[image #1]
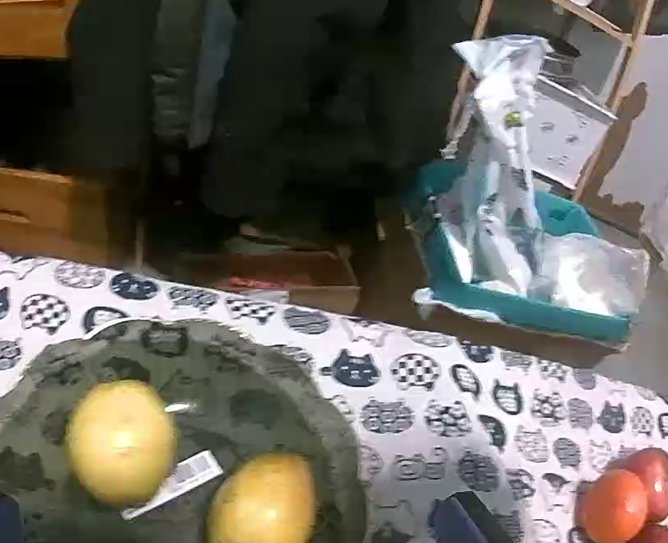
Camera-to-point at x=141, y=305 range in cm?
38.2 centimetres
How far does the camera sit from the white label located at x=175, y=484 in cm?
30.3 centimetres
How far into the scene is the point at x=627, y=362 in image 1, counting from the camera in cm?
124.0 centimetres
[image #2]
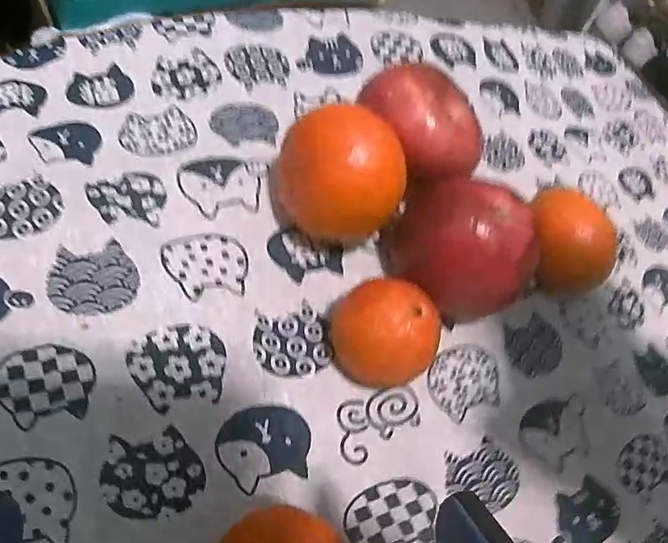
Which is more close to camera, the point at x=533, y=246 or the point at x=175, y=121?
the point at x=533, y=246
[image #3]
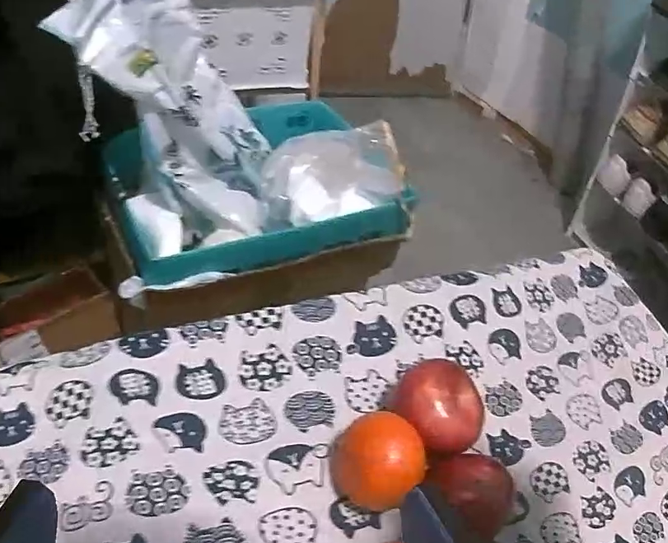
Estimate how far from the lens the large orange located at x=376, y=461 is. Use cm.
30.0 centimetres
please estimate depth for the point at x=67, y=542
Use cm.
25.4 centimetres
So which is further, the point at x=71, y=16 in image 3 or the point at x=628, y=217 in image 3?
the point at x=628, y=217 in image 3
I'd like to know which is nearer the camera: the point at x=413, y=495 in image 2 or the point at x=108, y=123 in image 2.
the point at x=413, y=495 in image 2
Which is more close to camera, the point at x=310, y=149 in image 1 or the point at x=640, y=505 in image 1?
the point at x=640, y=505 in image 1
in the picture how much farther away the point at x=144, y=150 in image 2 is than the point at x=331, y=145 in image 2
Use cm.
3.3 centimetres
